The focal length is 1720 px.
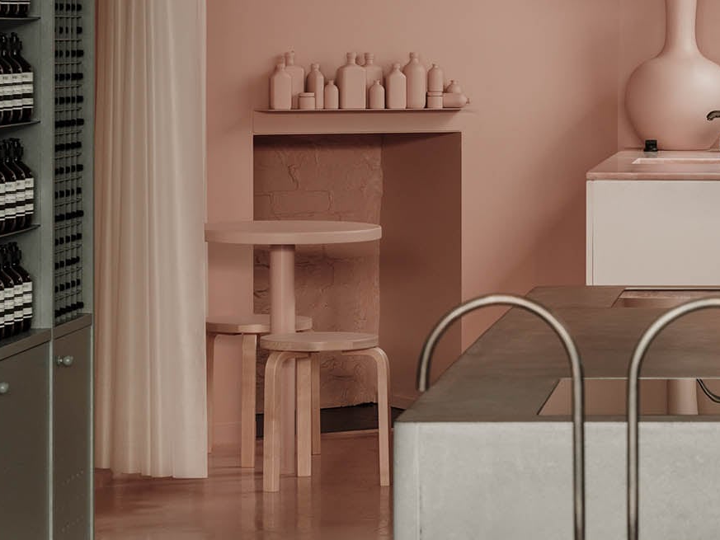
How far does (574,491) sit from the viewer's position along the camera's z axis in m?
1.86

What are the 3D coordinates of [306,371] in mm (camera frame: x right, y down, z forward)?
(-185, 364, 6406)

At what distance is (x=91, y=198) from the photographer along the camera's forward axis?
14.8 ft

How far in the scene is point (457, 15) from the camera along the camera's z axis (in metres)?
7.29

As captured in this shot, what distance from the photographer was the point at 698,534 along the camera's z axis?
284 centimetres

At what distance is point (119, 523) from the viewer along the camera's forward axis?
5.66 m

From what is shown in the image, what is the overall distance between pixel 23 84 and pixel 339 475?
262 centimetres

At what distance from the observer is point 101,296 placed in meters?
6.01

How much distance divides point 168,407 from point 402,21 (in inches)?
82.3

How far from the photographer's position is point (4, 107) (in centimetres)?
407

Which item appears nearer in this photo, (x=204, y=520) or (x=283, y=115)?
(x=204, y=520)

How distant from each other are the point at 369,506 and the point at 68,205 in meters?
1.92

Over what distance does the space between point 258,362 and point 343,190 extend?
820mm

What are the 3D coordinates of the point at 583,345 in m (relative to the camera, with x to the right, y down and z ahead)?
(0.47, 0.16, 3.63)

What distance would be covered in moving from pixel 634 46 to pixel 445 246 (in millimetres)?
1197

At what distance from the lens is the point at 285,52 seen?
284 inches

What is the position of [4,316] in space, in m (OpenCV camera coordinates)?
(-0.81, 0.10, 4.16)

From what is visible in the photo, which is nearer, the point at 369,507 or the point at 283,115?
the point at 369,507

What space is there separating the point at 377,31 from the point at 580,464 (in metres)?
5.58

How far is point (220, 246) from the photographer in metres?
7.28
